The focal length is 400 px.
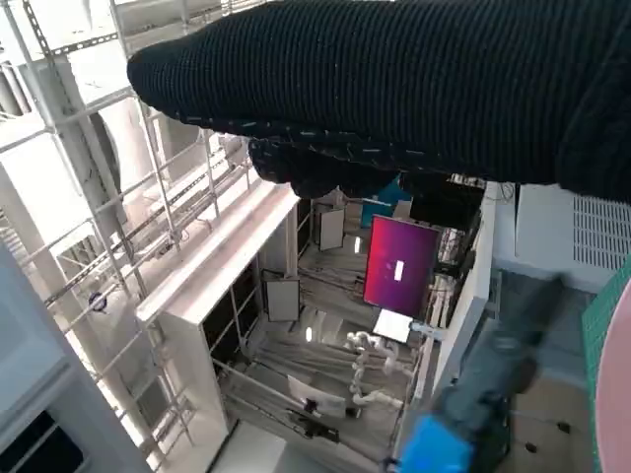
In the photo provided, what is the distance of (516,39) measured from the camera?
77 millimetres

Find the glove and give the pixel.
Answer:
(394, 88)

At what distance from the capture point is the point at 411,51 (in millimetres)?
85
